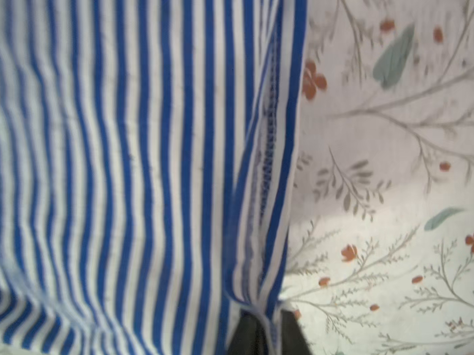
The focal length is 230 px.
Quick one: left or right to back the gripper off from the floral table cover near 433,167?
Left.
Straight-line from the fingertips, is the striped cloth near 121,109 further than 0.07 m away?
Yep.
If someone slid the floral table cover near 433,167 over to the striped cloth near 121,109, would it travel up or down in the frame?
Up.
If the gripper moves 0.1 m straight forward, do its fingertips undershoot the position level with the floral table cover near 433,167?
Nope.
